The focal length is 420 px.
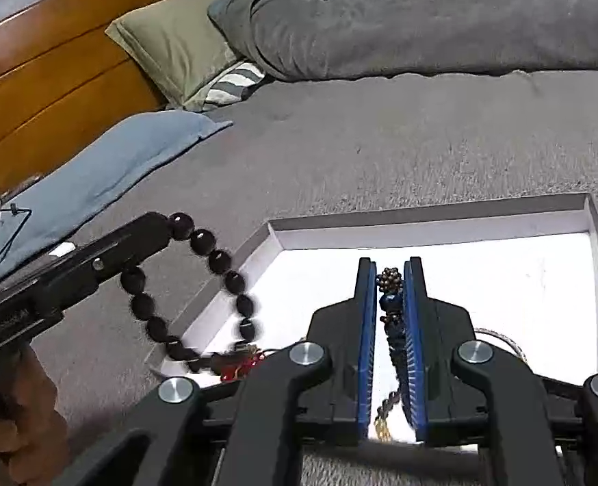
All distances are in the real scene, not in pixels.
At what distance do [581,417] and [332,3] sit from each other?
4.323 ft

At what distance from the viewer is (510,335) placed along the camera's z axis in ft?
0.74

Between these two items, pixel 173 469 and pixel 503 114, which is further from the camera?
pixel 503 114

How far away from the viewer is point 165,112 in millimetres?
943

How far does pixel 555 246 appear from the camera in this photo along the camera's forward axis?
10.19 inches

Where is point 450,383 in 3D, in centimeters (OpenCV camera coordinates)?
(2.8, 2.8, 7.4)

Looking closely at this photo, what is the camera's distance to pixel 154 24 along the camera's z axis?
1141 millimetres

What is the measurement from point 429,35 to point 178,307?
2.079 feet

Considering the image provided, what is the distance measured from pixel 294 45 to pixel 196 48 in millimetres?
338

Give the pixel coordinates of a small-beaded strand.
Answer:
[391, 304]

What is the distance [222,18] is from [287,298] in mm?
1088

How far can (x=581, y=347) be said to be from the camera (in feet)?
0.63

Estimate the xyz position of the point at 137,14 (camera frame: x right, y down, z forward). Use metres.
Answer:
(-0.566, -0.702, 1.160)

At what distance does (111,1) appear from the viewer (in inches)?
45.39

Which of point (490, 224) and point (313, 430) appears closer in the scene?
point (313, 430)

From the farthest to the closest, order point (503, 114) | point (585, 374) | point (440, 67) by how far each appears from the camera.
point (440, 67) > point (503, 114) > point (585, 374)

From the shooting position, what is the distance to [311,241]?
0.40 metres

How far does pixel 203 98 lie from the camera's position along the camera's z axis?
3.677ft
